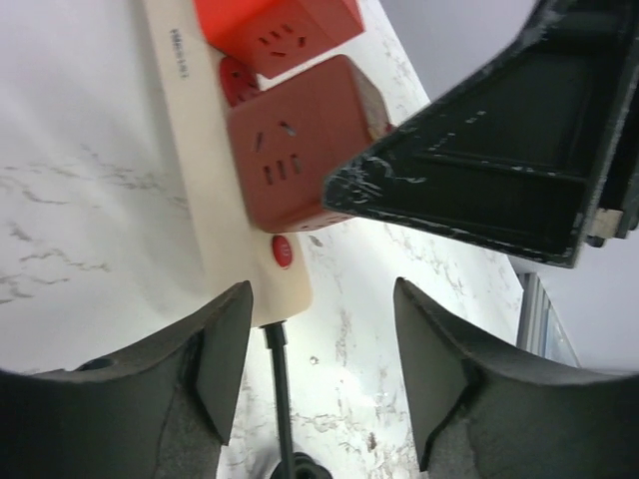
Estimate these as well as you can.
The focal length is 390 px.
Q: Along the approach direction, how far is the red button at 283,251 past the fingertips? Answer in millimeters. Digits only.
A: 30
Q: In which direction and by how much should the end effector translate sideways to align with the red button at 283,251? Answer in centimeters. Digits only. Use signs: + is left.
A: 1.8
